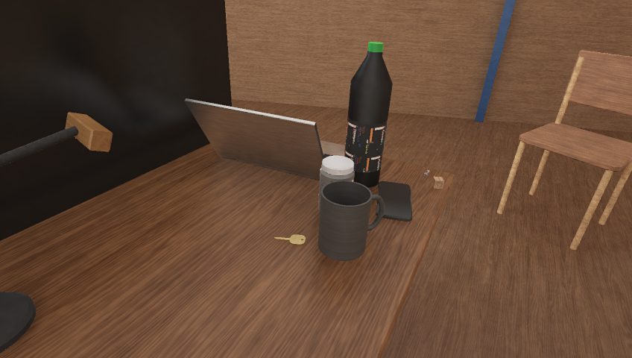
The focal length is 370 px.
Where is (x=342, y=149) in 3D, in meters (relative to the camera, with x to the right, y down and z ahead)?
(0.073, -0.081, 1.005)

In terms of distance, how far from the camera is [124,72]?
0.83 meters

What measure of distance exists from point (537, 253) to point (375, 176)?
1343mm

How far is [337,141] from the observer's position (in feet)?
9.50

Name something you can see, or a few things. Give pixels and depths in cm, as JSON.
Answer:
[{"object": "mug", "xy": [346, 220], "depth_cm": 57.8}, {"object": "laptop", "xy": [264, 139], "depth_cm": 80.6}, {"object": "phone", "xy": [396, 201], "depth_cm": 78.2}, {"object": "key", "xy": [294, 239], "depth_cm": 65.6}]

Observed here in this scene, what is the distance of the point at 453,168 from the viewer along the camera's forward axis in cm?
254.9

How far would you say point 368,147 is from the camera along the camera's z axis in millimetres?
795

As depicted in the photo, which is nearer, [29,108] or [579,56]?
[29,108]

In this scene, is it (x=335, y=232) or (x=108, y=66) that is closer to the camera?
(x=335, y=232)

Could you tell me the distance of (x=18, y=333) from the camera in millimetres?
452

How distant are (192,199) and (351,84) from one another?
0.41m

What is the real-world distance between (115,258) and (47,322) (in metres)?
0.13

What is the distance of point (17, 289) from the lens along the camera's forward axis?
20.93 inches

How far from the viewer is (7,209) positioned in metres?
0.69

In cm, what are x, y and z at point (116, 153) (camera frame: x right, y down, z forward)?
(-47.2, -6.1, 86.4)

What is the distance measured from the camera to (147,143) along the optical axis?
937mm

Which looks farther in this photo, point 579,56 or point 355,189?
point 579,56

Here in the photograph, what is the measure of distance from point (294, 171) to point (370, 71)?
29.2cm
